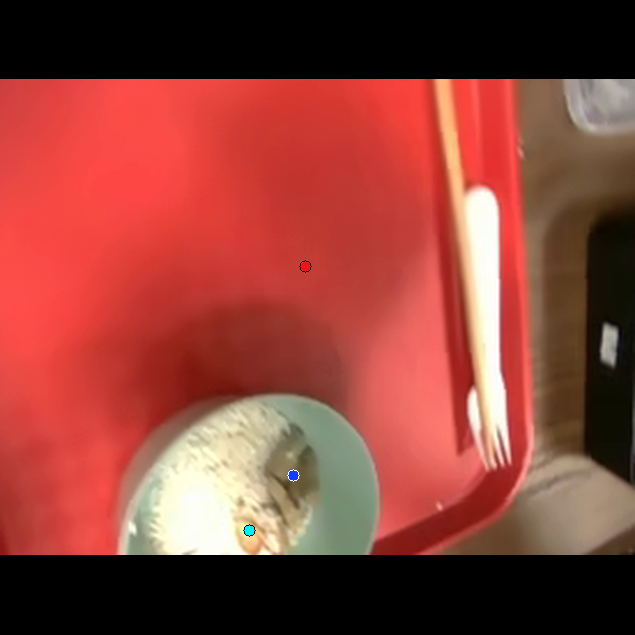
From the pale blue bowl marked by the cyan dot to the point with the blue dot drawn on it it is 0.032 meters.
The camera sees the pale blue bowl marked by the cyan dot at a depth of 0.342 meters.
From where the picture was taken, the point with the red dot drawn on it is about 0.353 meters away.
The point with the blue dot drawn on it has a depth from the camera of 0.346 meters.
